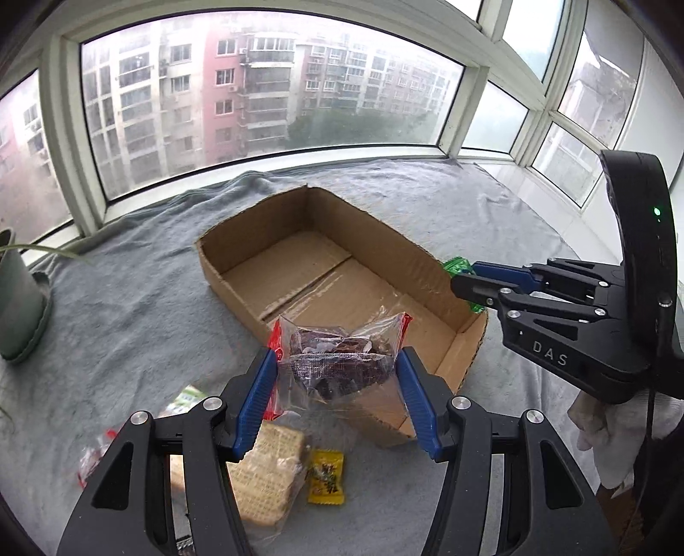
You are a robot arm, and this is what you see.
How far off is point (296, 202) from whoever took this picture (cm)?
31.2
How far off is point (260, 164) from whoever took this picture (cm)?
42.2
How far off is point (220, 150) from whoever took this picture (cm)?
37.4
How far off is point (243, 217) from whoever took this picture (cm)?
26.1
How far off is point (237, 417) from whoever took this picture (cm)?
7.0
